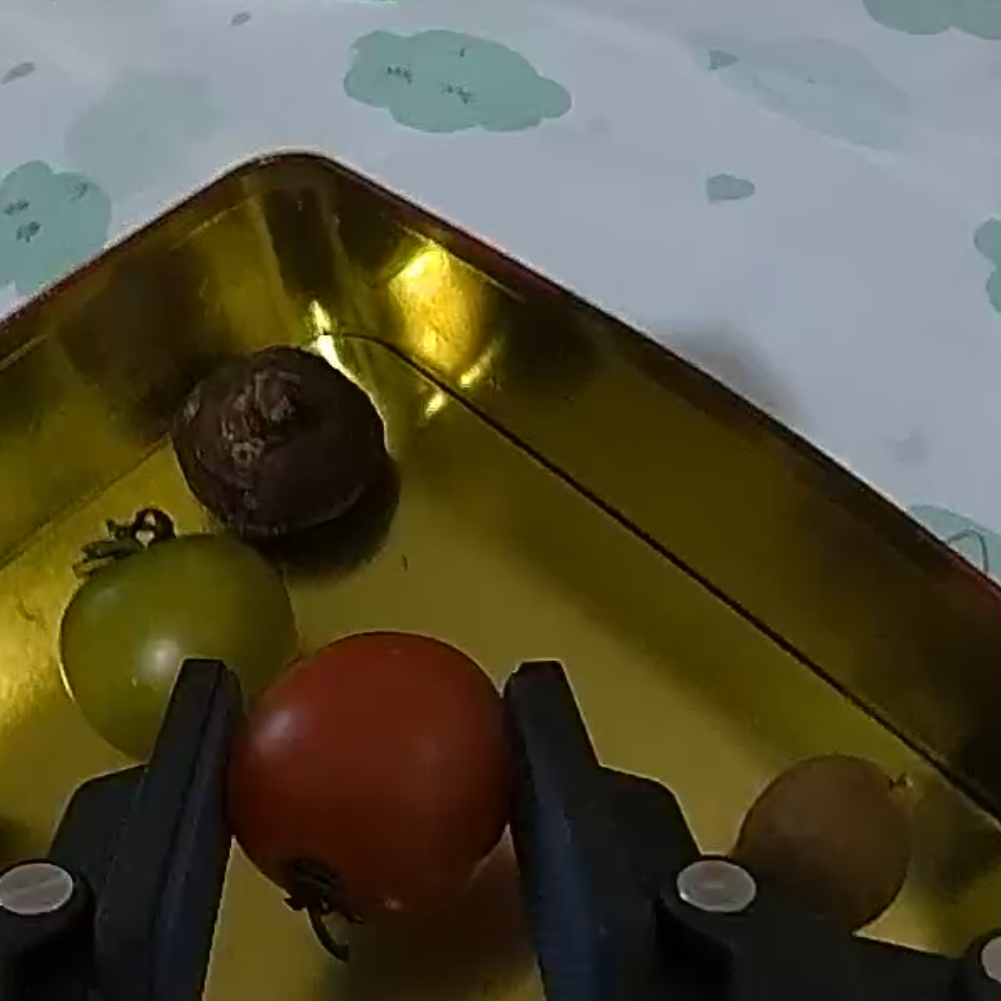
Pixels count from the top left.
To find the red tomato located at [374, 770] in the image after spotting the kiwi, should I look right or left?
Left
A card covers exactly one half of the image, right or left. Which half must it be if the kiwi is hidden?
Right
